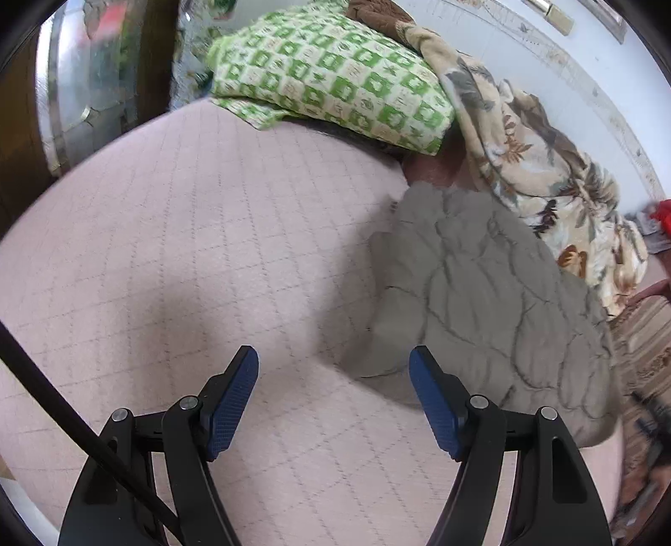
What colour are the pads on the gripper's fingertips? Blue
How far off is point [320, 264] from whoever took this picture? It's about 11.0 in away.
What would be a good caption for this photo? Gripper over a bed with pillows and a blanket
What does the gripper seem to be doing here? It seems to be handling or arranging the pillows and bedding on a bed.
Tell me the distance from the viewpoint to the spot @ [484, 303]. The depth is 7.5 in.
